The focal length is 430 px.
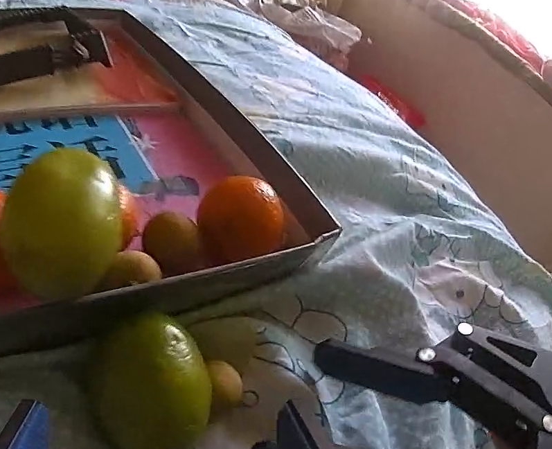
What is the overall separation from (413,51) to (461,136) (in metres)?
0.387

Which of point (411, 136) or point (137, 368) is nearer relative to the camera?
point (137, 368)

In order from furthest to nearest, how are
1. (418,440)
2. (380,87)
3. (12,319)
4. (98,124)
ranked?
(380,87)
(98,124)
(418,440)
(12,319)

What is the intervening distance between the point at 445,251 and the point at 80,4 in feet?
1.479

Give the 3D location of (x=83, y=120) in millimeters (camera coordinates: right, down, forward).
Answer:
(-116, -68, 241)

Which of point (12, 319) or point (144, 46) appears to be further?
point (144, 46)

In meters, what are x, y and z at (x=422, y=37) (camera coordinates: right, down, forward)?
(0.643, -0.778, 1.576)

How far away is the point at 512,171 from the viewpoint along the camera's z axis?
1.473m

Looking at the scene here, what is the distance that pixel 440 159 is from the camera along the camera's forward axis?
0.484m

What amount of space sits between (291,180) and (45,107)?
154mm

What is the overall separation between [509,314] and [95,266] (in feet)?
0.973

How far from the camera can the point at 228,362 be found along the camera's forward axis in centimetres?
17.6

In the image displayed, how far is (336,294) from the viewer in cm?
22.4

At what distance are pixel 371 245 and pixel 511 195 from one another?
5.052ft

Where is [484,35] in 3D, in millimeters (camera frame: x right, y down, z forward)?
(863, -759, 1427)

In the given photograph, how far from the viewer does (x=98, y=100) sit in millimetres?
252

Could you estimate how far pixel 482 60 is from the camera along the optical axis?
4.776 feet

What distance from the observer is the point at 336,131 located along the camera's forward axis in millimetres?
381

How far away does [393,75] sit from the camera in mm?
1685

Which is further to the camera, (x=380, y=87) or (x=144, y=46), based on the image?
(x=380, y=87)

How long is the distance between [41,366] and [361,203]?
265mm

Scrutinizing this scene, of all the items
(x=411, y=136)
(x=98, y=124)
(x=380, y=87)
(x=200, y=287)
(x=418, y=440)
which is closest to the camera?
(x=200, y=287)

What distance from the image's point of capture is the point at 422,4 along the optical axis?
1539mm
